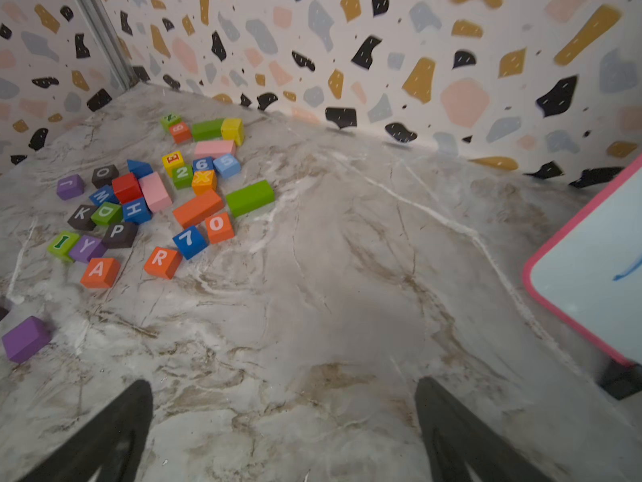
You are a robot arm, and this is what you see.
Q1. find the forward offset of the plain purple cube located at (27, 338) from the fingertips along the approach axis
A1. About 13.3cm, forward only.

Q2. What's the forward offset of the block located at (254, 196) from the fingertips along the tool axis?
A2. About 27.5cm along the axis.

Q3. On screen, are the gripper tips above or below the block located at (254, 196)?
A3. In the picture, the gripper tips are below the block located at (254, 196).

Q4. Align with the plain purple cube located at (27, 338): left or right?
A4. Looks like left.

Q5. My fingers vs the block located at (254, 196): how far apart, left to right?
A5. That's 4.2cm left.

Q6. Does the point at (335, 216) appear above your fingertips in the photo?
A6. Yes.

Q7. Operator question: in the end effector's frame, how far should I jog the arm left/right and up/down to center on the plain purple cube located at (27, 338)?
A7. You'd move 25.7cm left and 11.3cm down.

